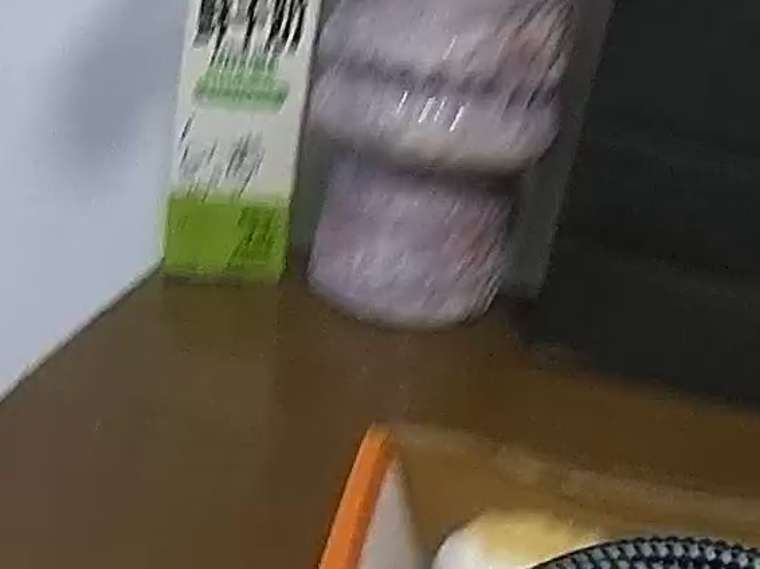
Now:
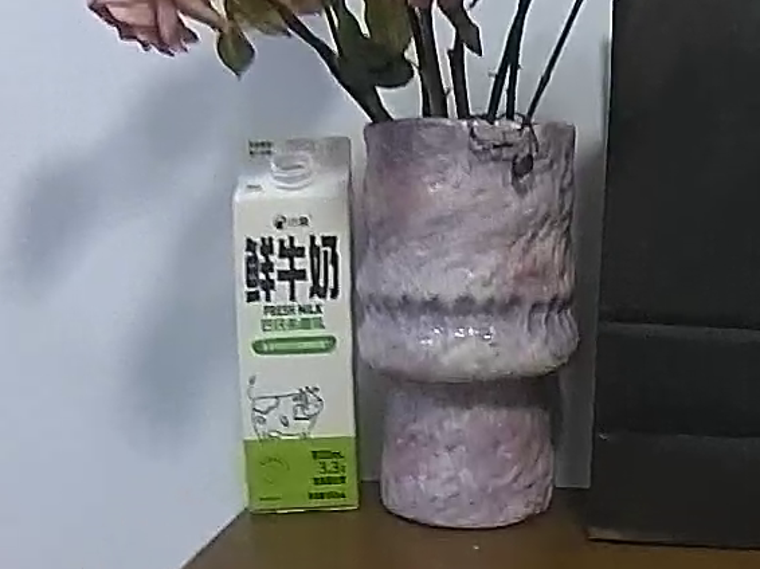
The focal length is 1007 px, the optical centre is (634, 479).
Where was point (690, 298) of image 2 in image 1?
[690, 120]
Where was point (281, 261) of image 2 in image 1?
[242, 0]
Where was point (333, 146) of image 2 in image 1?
out of view
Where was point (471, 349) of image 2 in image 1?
[436, 129]
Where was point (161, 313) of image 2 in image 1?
[103, 39]
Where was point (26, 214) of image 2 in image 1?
out of view
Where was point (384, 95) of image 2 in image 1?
out of view
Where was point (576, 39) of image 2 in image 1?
out of view
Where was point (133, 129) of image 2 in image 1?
out of view
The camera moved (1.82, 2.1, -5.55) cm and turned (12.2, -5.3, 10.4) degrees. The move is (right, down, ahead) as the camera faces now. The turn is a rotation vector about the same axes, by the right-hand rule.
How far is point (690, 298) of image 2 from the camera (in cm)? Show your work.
Match in image 1: (690, 120)
Lens distortion: too large to triangulate
Estimated depth: about 56.3 cm
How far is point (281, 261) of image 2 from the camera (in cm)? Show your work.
Match in image 1: (242, 0)
Lens distortion: too large to triangulate
Estimated depth: about 57.3 cm
